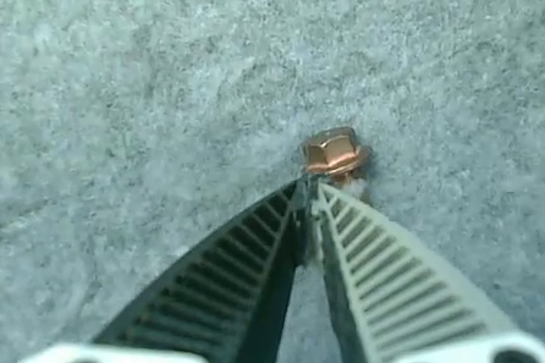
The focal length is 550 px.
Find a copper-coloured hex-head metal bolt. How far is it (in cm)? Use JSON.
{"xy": [334, 153], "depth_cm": 14.4}
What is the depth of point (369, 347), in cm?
8.2
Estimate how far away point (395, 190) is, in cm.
16.0
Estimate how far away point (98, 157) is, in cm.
15.9
